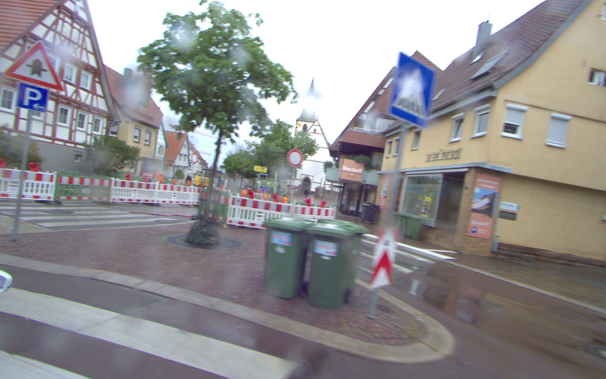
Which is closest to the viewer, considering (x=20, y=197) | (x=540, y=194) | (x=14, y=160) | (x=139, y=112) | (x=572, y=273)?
(x=20, y=197)

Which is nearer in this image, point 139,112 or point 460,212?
point 460,212

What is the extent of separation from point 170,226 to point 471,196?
432 inches

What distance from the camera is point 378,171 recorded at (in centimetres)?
2584

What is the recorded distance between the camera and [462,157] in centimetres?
1338

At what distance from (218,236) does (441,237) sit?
10.9m

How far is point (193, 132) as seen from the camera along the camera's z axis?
24.8ft

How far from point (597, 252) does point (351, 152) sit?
20.7 meters

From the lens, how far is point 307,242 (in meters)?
4.43

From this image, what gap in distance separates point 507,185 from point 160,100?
12626 millimetres

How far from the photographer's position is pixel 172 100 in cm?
718

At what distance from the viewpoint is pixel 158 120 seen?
33.7m

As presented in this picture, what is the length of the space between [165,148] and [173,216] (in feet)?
169

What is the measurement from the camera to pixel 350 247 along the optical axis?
420 cm

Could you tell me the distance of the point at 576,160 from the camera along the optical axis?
483 inches

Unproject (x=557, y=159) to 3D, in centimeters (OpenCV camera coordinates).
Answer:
(988, -143, 1216)

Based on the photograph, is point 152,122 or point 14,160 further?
point 152,122

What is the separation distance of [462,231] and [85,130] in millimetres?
24743

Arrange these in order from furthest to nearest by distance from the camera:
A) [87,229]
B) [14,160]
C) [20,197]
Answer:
1. [14,160]
2. [20,197]
3. [87,229]

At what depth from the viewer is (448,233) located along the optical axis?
47.4ft

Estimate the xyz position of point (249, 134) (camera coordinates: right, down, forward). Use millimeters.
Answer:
(-1478, -1652, 8413)

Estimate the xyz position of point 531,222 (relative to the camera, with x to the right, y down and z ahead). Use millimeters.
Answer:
(9149, 932, 12541)

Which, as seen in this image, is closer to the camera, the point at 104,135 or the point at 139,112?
the point at 104,135
